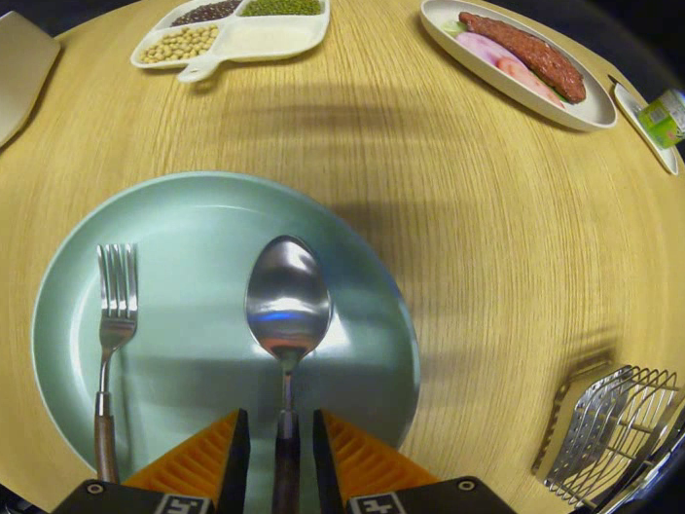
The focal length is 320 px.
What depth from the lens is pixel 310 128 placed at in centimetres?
18.1

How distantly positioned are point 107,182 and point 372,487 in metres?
0.239

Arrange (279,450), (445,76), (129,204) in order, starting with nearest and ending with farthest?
1. (279,450)
2. (129,204)
3. (445,76)

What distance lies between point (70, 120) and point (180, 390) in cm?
27.5

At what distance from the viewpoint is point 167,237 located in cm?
15.3

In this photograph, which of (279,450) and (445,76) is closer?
(279,450)

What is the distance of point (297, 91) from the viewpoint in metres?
0.187

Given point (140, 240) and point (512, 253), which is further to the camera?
point (512, 253)

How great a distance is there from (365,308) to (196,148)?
149 millimetres

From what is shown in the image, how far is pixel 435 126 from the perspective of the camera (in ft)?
0.608

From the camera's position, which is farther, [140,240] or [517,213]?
[517,213]

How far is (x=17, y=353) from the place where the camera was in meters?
0.136

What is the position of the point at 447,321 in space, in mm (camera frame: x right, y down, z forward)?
(57, 38, 161)

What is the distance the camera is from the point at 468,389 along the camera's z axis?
15.4cm

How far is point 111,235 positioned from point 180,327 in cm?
7.2

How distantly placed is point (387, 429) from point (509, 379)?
83 mm

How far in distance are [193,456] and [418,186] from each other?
0.183 metres

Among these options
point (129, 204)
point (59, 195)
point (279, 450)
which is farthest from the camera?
point (59, 195)

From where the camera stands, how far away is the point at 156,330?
0.146 meters

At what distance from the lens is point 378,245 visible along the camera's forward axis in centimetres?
16.7

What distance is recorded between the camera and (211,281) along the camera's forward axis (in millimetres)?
152

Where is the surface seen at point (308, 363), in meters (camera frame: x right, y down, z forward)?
(-0.015, 0.059, 0.147)

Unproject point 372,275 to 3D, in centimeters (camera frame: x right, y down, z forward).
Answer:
(1.3, 0.9, 13.7)
